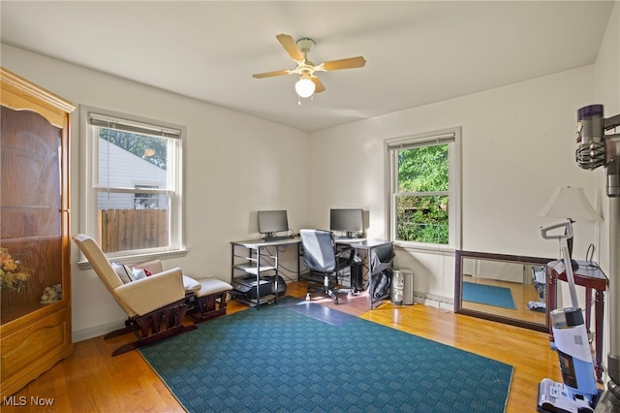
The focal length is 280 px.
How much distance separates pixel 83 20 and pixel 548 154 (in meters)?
4.17

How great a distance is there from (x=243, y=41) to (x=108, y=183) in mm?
1953

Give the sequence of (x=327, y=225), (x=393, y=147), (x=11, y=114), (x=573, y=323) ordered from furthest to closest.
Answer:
1. (x=327, y=225)
2. (x=393, y=147)
3. (x=11, y=114)
4. (x=573, y=323)

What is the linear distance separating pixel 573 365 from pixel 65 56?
175 inches

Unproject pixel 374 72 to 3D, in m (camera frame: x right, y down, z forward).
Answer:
(0.63, -1.31, 2.76)

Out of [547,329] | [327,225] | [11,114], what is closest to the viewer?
[11,114]

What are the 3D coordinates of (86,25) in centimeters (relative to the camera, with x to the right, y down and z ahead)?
(-162, -131, 205)

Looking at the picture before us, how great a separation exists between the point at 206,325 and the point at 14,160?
2.13m

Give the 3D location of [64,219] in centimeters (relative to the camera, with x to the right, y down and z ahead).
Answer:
(-205, 11, 236)

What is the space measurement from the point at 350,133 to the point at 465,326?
3.00 m

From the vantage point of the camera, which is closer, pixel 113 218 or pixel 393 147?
pixel 113 218

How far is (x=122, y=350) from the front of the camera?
7.89 feet

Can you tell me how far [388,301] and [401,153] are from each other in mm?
2035

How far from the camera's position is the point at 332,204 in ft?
15.4

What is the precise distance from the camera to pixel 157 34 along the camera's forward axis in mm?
2154

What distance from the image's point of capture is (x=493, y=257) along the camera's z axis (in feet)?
10.4

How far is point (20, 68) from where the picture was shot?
2.34 m

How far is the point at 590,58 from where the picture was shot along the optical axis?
2.52 m

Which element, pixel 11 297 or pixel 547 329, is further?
pixel 547 329

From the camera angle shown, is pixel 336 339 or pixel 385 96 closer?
pixel 336 339

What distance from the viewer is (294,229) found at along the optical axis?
4801 mm

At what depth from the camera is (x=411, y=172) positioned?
3.91m

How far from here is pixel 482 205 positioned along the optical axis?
10.6ft
